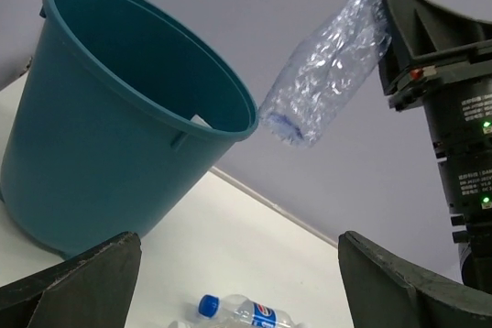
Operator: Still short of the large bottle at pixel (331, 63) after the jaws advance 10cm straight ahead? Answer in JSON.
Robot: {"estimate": true}
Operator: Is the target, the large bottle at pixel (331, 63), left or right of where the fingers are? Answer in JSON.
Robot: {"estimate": "right"}
